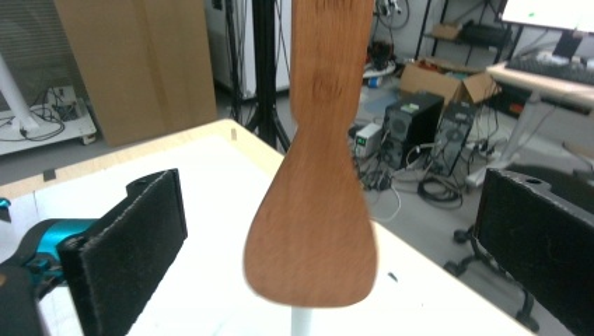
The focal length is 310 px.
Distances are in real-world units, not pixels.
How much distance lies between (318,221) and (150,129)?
208.2 cm

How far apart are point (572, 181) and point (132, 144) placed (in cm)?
218.4

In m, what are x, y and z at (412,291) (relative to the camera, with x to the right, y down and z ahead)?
(0.165, 0.178, 0.433)

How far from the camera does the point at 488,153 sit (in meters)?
1.940

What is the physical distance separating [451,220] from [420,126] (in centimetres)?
54.1

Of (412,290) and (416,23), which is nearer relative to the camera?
(412,290)

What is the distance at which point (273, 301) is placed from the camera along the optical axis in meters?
0.192

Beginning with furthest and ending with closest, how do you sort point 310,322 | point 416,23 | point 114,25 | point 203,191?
point 416,23 > point 114,25 > point 203,191 > point 310,322

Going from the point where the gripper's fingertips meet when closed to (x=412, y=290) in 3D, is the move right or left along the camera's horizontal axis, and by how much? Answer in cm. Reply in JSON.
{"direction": "right", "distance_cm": 15.7}

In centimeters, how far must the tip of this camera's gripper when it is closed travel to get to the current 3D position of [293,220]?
5.0

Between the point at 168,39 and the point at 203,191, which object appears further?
the point at 168,39

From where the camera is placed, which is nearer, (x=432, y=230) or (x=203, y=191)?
(x=203, y=191)

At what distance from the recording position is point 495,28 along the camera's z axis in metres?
2.486

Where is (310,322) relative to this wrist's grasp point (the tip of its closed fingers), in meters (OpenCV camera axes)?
(0.002, 0.126, 0.146)

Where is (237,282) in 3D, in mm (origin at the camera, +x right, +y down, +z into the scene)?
(-83, 161, 426)

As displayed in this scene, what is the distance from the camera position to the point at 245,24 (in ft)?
4.879

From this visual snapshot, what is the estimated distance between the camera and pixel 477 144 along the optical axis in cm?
195.8

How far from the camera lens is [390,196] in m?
1.622

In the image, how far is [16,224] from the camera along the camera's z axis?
50.8 cm

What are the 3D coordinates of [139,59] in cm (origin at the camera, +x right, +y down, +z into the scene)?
(-91.2, -62.6, 175.3)

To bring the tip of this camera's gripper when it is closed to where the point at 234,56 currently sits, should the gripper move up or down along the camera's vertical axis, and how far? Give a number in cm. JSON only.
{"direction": "up", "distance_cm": 54.3}

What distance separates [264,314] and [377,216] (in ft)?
3.980

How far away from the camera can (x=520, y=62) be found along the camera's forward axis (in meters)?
1.353

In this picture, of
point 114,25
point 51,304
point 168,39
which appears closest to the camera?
point 51,304

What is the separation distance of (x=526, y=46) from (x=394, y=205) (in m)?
1.913

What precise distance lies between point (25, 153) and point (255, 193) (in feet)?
6.331

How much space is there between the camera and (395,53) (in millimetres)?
3278
